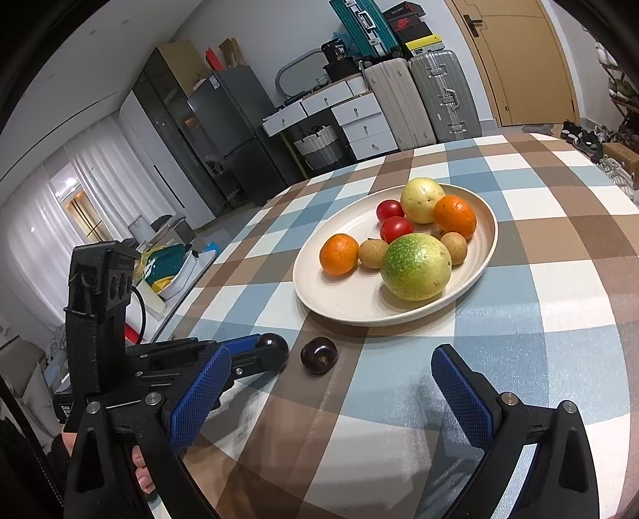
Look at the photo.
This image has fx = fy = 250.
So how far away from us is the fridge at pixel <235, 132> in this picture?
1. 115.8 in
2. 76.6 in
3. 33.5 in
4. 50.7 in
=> 2.
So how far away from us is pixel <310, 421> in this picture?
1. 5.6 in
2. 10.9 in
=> 1.
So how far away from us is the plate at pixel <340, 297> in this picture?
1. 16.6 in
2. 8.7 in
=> 2.
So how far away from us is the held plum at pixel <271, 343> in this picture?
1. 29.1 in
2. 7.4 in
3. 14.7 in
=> 2.
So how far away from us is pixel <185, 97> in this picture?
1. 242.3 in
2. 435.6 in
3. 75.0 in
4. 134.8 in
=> 3.
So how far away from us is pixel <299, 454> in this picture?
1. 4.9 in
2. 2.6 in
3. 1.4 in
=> 1.
